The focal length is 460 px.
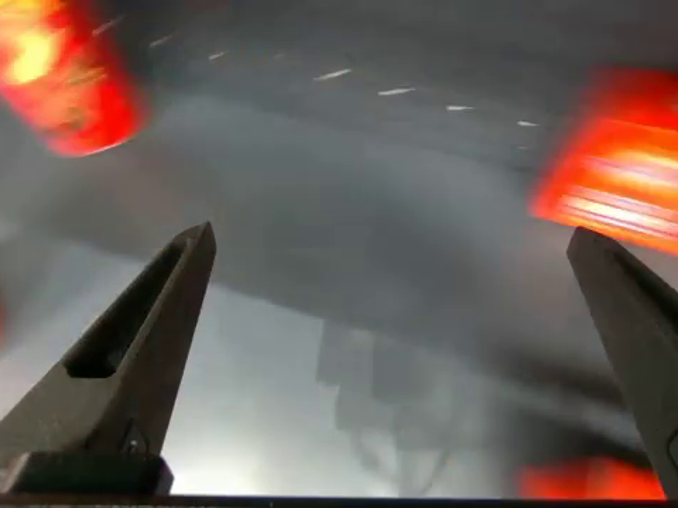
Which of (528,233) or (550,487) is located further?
(528,233)

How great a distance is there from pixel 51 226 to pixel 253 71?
19.2cm

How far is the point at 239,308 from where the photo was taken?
1.033 feet

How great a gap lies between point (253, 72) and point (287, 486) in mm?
305

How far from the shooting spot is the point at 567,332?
11.87 inches

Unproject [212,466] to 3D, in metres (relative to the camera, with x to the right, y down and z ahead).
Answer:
(-0.072, 0.122, 0.271)

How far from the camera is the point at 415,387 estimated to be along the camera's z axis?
0.288m

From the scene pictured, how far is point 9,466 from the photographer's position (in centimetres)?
6.4

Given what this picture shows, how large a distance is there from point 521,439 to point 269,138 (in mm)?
287

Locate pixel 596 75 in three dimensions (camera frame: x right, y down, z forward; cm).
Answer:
(17.2, -12.0, 30.3)

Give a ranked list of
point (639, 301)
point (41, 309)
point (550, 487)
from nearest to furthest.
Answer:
point (639, 301)
point (550, 487)
point (41, 309)

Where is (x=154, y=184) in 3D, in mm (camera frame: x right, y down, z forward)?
(-141, -54, 365)

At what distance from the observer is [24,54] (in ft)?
1.037

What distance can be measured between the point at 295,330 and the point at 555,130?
24.3 cm

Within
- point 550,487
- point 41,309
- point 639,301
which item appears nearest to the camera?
point 639,301

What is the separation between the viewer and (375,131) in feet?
1.273

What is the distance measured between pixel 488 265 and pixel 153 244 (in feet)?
0.785

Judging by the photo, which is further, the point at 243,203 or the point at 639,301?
the point at 243,203

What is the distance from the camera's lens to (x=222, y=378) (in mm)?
293

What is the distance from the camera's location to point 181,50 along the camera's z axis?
1.275ft

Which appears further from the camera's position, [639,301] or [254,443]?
[254,443]

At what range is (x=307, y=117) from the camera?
1.295 feet

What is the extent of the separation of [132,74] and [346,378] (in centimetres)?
32.6
